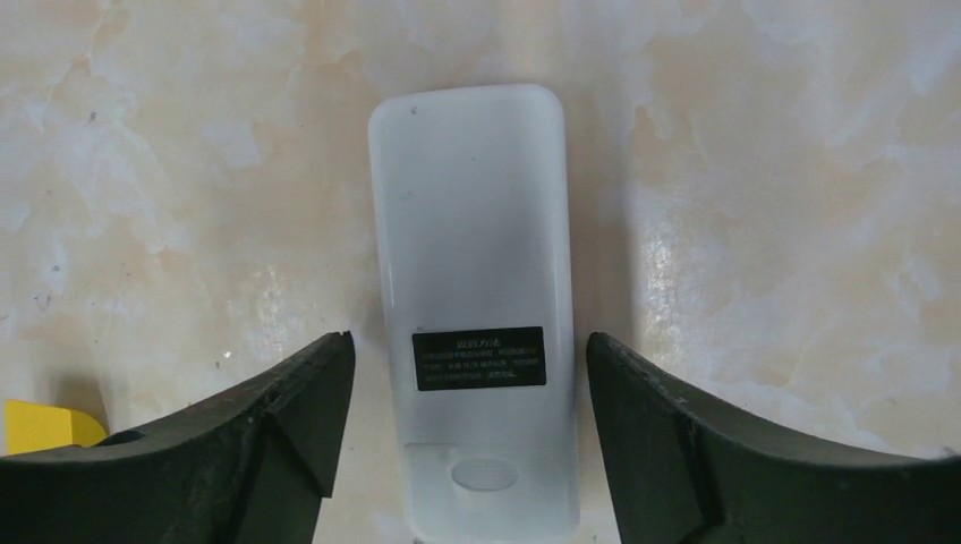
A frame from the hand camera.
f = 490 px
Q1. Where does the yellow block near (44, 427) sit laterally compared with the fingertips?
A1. Roughly 142 millimetres left for the yellow block near (44, 427).

